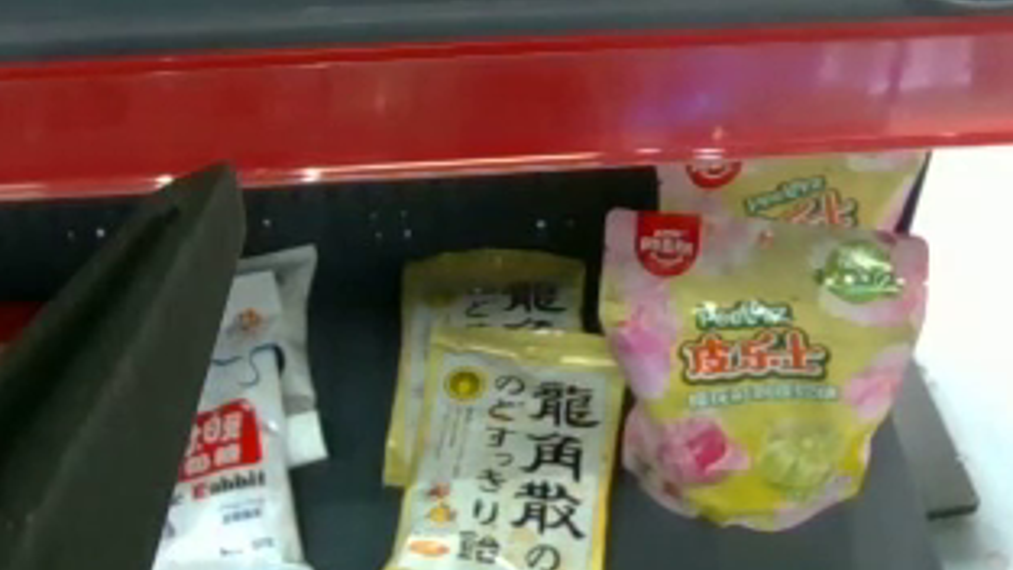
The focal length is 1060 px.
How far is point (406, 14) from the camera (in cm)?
31.5
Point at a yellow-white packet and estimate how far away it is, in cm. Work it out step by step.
Position in the image: (506, 506)
Edges: (419, 457), (609, 477)
Span in pixels = √((609 - 419)² + (477 - 457)²) = 191 px
True span ≈ 12.4 cm
Depth = focal length × true span / span in pixels = 1060 × 12.4 / 191 = 68.8 cm
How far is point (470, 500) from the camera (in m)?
0.665
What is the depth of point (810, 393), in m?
0.625
